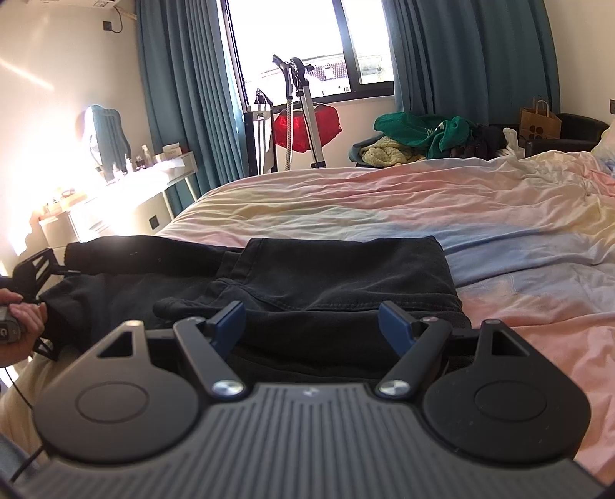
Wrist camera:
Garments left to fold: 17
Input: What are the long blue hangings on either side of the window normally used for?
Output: Blocking light and providing privacy
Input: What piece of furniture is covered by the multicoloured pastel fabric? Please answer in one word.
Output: Bed
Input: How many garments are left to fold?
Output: 17 garments
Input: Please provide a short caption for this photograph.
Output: Black clothing lies spread out in a sunlit room in front of a robotic gripper.
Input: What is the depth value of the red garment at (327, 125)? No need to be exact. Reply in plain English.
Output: Its depth is about 5 ft.
